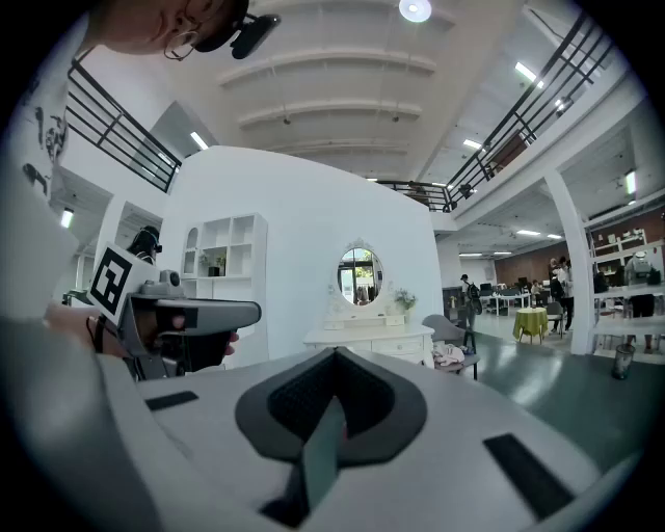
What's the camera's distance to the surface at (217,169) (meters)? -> 1.755 meters
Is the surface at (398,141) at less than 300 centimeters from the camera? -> no
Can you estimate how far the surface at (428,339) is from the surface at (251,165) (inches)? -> 107.5 inches
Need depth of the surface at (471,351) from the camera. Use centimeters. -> 104.4 centimeters
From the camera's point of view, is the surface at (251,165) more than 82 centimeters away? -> yes
